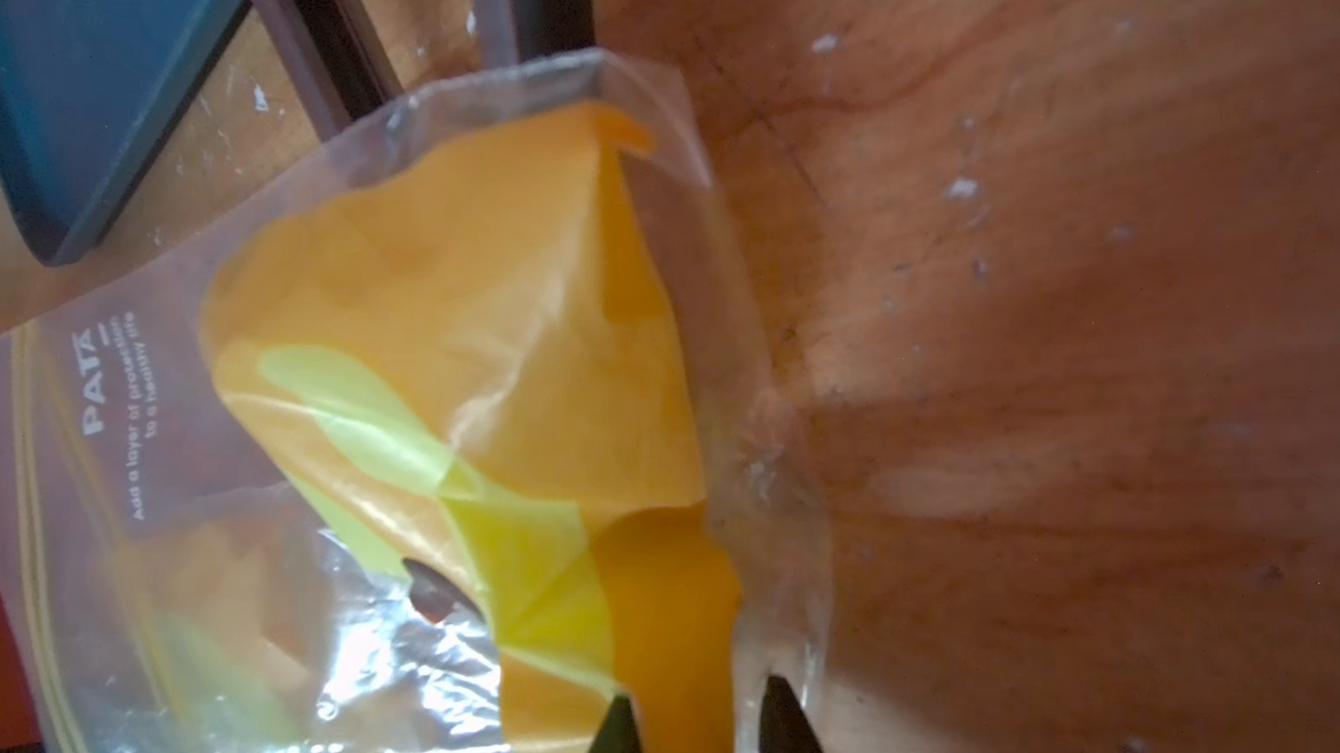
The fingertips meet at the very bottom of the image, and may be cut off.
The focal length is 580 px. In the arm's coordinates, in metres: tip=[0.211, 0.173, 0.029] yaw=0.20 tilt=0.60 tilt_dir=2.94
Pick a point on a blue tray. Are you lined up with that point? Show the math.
Blue tray: pixel (89, 47)
Spot straight below the gripper: (760, 645)
Error right in the image ~ -0.261 m
Error up in the image ~ 0.126 m
Image right, in the arm's axes = (cos(yaw), sin(yaw)) = (cos(0.20), sin(0.20)) = (0.980, 0.199)
Image up, in the arm's axes = (-sin(yaw), cos(yaw)) = (-0.199, 0.980)
Move = error right * image right + error up * image up = -0.261 * (0.980, 0.199) + 0.126 * (-0.199, 0.980) = (-0.281, 0.072) m
Target = tip + move = (0.211, 0.173) + (-0.281, 0.072) = (-0.070, 0.245) m
Length of the move = sqrt((-0.281)**2 + 0.072**2) = 0.290 m
Lined up (within 0.02 m)? 0.290 >= 0.02, so no
